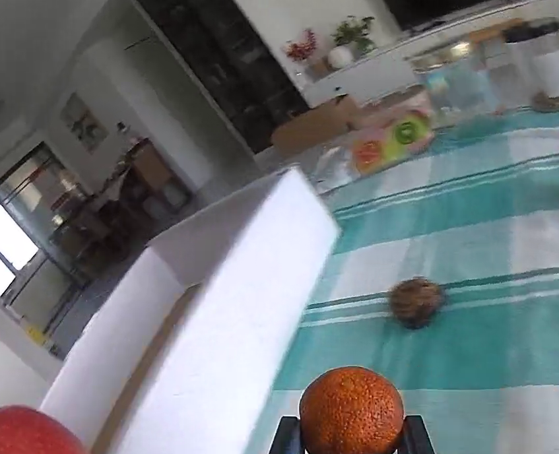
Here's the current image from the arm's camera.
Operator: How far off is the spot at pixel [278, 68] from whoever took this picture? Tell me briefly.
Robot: 3.15 m from the camera.
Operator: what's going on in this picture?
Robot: a gripper holds a round orange-brown object over a green and white cloth, with a small dark brown ball and a white box nearby and a room in the background.
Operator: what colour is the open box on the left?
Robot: it's white.
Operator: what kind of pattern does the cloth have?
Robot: it has wide bands and thin stripes.
